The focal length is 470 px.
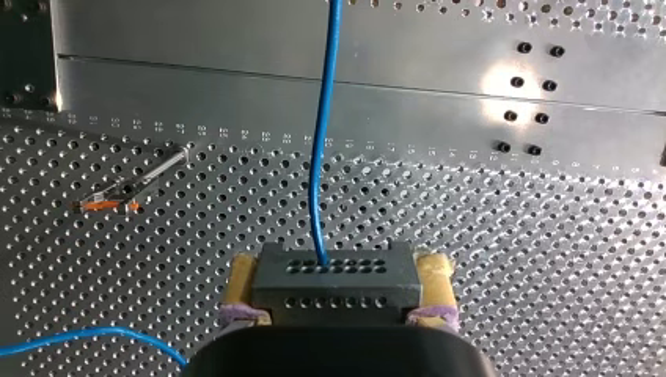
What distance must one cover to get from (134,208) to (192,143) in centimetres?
16.3

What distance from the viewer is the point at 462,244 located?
1.589ft

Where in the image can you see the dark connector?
(333, 280)

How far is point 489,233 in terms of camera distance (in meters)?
0.481

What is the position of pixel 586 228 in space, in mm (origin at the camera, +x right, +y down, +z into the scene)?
(255, 27, 480)

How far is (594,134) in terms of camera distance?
0.451m

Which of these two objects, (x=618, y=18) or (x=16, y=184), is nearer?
(x=618, y=18)

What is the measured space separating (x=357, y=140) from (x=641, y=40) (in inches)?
10.62

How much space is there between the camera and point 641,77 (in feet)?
1.428

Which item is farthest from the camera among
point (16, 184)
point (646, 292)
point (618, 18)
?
point (646, 292)

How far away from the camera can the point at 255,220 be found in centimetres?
47.4

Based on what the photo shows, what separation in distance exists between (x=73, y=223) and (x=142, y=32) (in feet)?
0.658

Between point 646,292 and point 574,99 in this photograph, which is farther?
point 646,292

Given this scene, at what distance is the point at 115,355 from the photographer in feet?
1.709

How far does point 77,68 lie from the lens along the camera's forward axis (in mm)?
428

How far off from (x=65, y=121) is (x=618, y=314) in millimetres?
593

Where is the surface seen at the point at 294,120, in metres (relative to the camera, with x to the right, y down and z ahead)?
(-0.038, -0.077, 0.444)

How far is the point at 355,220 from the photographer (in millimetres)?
475
